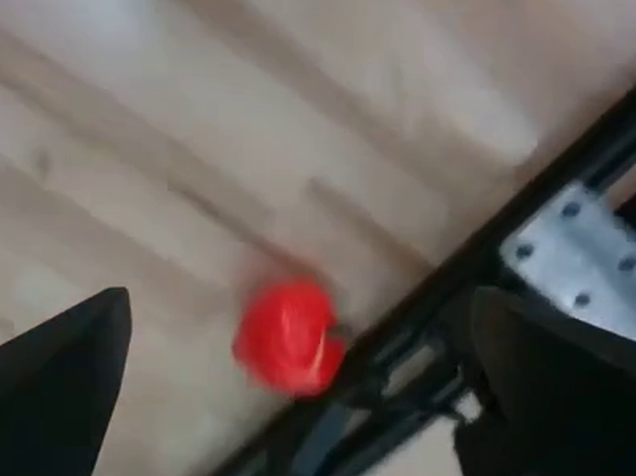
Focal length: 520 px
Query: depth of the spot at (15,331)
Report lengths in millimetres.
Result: 287 millimetres.
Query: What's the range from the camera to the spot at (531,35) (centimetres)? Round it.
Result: 25 centimetres.
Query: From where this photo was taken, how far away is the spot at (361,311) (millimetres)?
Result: 316 millimetres.
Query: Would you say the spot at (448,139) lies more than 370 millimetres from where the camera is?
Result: No.
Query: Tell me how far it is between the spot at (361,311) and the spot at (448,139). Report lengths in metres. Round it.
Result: 0.11 metres.
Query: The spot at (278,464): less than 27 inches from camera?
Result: Yes.
